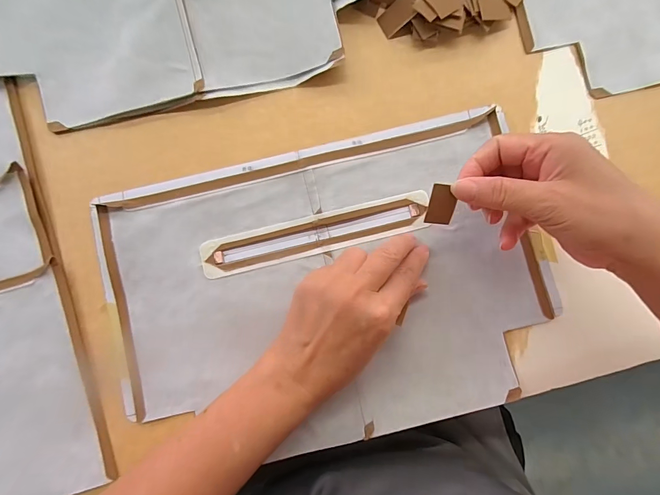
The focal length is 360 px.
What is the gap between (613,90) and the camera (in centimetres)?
31.5

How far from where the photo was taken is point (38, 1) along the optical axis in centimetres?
30.8

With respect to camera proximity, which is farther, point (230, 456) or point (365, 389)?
point (365, 389)

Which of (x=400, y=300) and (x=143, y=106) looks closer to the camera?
(x=400, y=300)

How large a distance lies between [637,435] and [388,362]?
46.47 inches

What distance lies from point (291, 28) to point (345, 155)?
122 mm

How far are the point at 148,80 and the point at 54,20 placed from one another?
93 mm

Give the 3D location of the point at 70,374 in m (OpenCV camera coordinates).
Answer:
(-0.216, 0.106, 0.297)

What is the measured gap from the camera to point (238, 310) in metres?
0.30

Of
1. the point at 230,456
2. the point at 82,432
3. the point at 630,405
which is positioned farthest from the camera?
the point at 630,405

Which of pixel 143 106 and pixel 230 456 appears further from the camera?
pixel 143 106

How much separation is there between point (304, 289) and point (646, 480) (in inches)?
51.13

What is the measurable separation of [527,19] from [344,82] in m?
0.17

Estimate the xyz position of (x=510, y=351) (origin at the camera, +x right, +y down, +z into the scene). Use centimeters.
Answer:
(15.4, 8.8, 30.2)

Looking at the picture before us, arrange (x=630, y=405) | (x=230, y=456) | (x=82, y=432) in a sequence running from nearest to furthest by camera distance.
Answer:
(x=230, y=456), (x=82, y=432), (x=630, y=405)

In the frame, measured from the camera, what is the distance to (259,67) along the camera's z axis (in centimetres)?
31.4

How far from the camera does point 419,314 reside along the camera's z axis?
31.2 centimetres

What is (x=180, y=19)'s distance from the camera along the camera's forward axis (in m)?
0.31

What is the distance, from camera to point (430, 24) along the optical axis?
0.30m

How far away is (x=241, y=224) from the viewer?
306mm

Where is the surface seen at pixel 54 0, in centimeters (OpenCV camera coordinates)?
(-23.9, -21.4, 30.9)

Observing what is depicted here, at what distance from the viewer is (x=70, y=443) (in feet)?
0.95

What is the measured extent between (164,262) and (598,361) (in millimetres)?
384
